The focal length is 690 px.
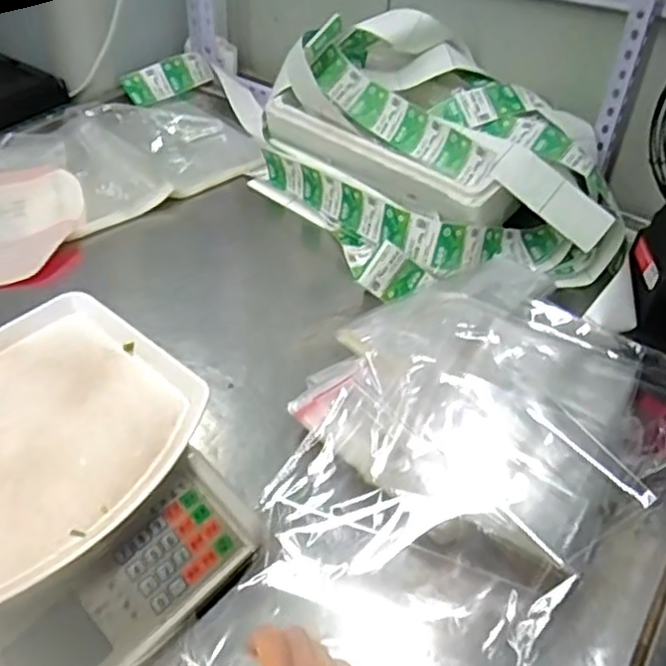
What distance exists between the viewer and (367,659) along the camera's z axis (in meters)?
0.576

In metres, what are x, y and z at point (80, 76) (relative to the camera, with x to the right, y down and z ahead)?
(-0.451, -0.458, 1.228)

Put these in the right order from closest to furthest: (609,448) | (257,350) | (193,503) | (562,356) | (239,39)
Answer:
(193,503) < (609,448) < (562,356) < (257,350) < (239,39)

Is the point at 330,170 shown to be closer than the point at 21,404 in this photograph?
No

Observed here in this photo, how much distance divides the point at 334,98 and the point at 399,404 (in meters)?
0.539

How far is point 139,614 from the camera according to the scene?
533mm

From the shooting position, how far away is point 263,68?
1362mm

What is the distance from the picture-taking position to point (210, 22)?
1.258 meters

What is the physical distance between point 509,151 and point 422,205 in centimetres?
13.0

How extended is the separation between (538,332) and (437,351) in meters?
0.115

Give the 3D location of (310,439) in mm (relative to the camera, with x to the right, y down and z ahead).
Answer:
(-22, 103, 671)

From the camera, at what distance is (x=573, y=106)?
3.239 ft

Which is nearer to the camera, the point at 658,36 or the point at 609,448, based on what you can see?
the point at 609,448

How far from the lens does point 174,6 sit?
1.228 m

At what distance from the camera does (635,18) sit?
2.796 ft

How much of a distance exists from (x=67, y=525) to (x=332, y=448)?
248 millimetres

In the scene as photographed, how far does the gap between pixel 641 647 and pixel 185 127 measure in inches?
35.56

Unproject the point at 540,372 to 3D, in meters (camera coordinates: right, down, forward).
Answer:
(0.211, 0.041, 0.703)

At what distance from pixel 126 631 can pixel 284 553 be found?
0.144 meters

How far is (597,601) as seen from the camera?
594 mm

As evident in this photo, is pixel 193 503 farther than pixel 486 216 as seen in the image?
No

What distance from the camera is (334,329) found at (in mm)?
842

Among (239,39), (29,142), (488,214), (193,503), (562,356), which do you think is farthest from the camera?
(239,39)
